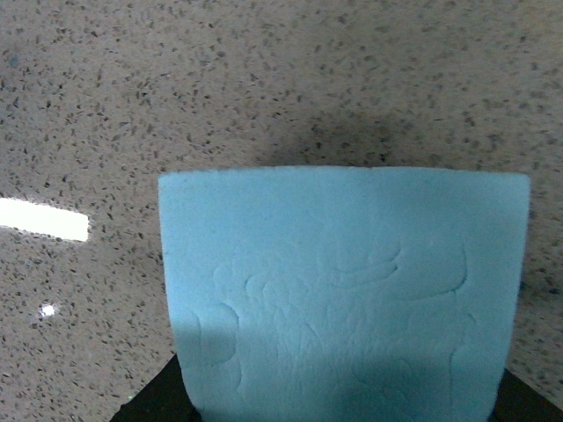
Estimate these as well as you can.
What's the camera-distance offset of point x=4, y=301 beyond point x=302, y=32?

roughly 33mm

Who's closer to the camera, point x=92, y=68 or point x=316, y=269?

point x=316, y=269

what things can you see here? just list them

a light blue block, black gripper parts, a speckled surface

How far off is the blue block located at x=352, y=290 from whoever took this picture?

roughly 56mm

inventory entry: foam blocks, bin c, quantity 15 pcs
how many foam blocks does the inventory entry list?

the entry lists 15 pcs.

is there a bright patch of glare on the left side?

yes, there's a bright white strip of glare on the left.

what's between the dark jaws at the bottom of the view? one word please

block

